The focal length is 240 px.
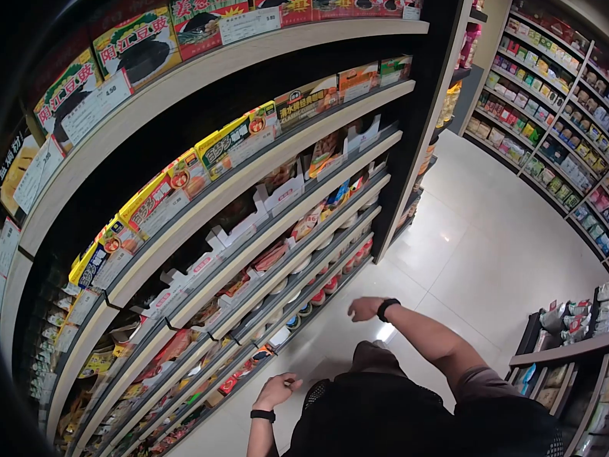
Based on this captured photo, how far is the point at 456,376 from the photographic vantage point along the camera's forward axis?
0.878 feet

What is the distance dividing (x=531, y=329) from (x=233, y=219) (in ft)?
6.936

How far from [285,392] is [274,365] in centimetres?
87.5

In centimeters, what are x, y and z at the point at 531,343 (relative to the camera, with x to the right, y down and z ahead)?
(164.1, 86.8, 99.4)

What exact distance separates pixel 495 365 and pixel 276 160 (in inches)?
75.09

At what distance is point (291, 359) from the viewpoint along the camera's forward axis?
4.397 ft

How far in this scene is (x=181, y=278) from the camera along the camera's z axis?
0.471 meters

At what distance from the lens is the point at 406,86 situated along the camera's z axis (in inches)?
21.45

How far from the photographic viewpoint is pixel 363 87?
18.72 inches

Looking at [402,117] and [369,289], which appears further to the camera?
[369,289]

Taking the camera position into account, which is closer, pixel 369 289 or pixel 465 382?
pixel 465 382

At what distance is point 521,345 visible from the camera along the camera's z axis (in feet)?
3.533

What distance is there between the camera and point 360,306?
61.2 centimetres

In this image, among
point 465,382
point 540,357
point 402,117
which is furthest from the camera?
point 540,357

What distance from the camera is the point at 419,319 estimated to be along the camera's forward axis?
0.452 m

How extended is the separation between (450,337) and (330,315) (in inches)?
45.46

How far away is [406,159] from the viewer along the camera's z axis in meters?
0.807

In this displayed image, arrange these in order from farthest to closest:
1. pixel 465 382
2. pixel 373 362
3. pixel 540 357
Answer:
pixel 540 357, pixel 373 362, pixel 465 382

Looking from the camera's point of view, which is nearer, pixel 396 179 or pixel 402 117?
pixel 402 117

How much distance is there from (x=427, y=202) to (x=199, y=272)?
2.065m

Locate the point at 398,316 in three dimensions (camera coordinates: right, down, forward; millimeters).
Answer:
(216, 207, 500)

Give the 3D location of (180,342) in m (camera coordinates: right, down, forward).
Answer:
(-0.355, 0.302, 0.541)

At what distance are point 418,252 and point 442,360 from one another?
141.9 cm
